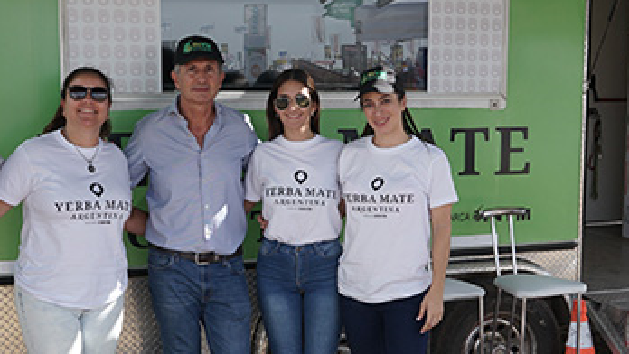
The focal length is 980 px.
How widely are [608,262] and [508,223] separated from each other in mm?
1606

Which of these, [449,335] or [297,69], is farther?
[449,335]

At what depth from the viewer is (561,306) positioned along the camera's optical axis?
16.0 ft

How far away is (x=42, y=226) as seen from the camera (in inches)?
130

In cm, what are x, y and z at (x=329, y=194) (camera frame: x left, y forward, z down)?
(-6, 370, 7)

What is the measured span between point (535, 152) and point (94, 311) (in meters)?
2.29

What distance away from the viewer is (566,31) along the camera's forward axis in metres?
4.70

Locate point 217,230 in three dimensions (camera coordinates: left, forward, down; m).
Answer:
(0.36, 3.66, 0.20)

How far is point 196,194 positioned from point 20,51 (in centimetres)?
93

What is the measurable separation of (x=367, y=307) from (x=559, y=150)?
62.6 inches

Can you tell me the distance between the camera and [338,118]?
431 cm

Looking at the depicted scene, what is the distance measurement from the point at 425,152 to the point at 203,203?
0.85 meters

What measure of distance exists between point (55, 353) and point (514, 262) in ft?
7.14

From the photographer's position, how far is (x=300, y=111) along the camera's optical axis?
12.0ft

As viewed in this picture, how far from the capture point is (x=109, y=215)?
336cm

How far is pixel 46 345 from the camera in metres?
3.28

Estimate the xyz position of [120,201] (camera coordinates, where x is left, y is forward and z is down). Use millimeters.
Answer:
(676, 3401, 86)

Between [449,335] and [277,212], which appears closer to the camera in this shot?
[277,212]

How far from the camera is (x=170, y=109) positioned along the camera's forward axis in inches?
147

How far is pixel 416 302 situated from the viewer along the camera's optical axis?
11.8ft
